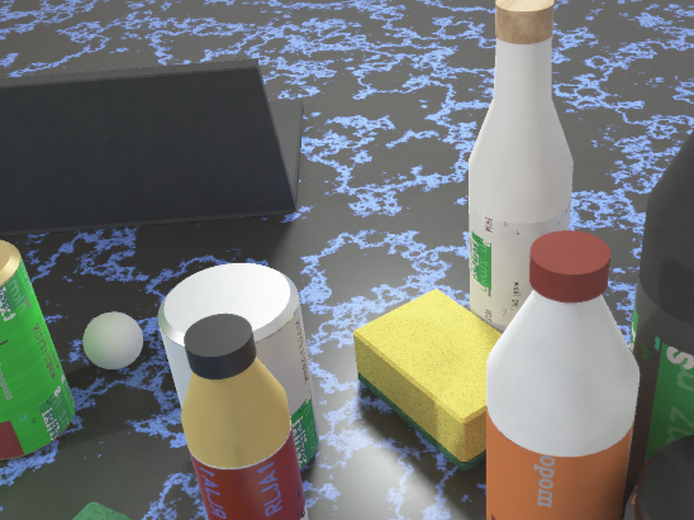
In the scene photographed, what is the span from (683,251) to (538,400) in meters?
0.082

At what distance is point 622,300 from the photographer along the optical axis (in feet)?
2.004

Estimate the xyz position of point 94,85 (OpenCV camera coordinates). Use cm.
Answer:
(-16.1, -11.2, 57.5)

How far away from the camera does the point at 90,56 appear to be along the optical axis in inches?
43.29

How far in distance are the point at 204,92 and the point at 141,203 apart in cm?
16.3

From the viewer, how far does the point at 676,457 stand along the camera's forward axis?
0.351 metres

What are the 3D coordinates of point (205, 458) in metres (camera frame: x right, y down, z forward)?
(-0.064, 0.090, 0.402)

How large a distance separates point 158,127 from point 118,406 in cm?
19.4

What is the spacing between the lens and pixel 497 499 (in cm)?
38.8

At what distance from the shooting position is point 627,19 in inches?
41.74

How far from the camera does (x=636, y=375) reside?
0.350 meters

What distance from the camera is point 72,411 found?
55.9 cm

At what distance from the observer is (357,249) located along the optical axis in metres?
0.694

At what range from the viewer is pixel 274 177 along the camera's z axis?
693mm

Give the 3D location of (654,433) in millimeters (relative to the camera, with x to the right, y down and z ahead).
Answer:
(142, 80, 398)
